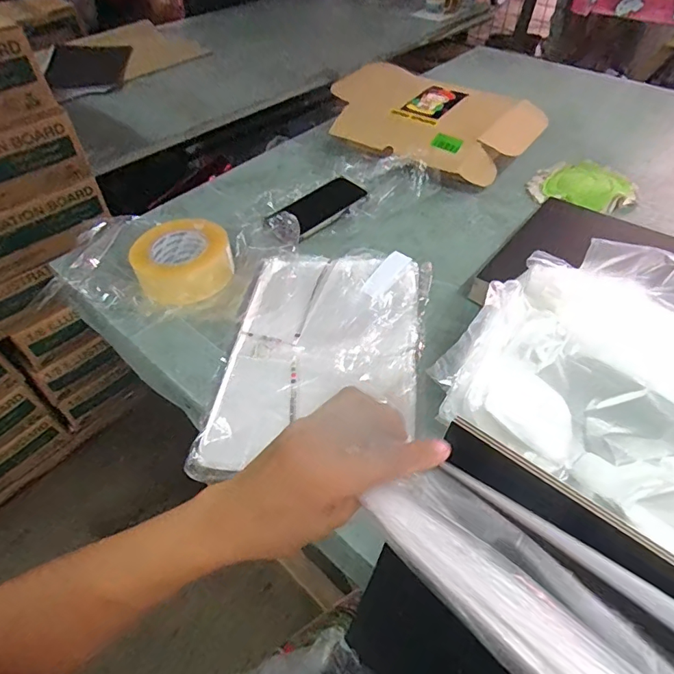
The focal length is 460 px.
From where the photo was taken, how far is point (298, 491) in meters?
0.242

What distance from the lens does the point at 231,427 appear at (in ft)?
1.629

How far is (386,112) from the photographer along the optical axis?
851 mm

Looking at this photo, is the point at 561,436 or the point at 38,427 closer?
the point at 561,436

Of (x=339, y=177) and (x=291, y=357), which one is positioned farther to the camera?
(x=339, y=177)

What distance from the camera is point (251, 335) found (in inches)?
22.79

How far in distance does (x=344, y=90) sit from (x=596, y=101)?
1.951 feet

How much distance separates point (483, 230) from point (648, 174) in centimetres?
36.0

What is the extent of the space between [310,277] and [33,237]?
802mm

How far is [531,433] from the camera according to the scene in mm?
440

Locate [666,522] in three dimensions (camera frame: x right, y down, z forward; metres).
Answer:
(0.277, 0.156, 0.389)

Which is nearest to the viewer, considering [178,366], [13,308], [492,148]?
[178,366]

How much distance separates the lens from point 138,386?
154.8cm

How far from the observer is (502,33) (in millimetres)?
2381

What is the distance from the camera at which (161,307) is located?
0.639 metres

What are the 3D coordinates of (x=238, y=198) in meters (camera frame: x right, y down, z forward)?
(-0.174, -0.243, 0.815)

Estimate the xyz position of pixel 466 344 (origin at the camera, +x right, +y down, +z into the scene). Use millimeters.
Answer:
(118, 7, 421)

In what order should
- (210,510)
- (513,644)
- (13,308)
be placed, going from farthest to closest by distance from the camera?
(13,308), (210,510), (513,644)

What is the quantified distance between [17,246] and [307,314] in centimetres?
84.7

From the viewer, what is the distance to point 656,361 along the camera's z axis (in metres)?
0.395

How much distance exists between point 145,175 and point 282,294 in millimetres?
969

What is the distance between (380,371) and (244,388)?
155mm

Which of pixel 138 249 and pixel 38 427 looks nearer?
pixel 138 249
